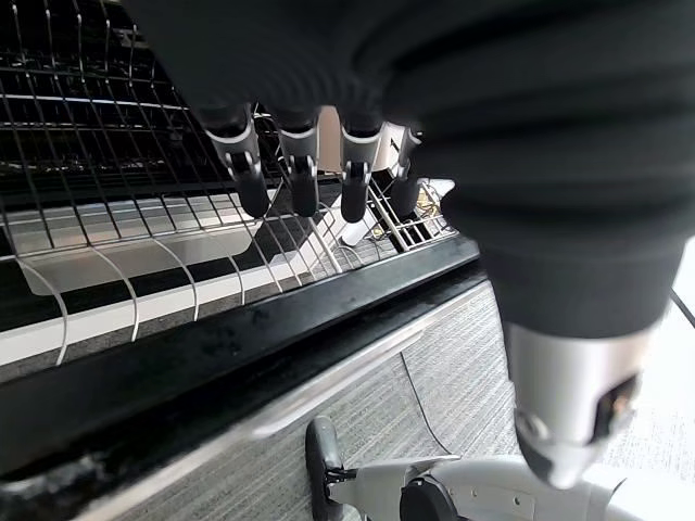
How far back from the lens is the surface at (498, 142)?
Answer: About 2.0 inches
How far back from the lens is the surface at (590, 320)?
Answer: About 2.4 inches
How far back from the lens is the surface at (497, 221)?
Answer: About 2.2 inches
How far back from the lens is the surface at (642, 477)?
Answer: About 11.3 inches
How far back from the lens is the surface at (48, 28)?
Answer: About 10.4 inches
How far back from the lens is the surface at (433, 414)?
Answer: About 34.0 inches
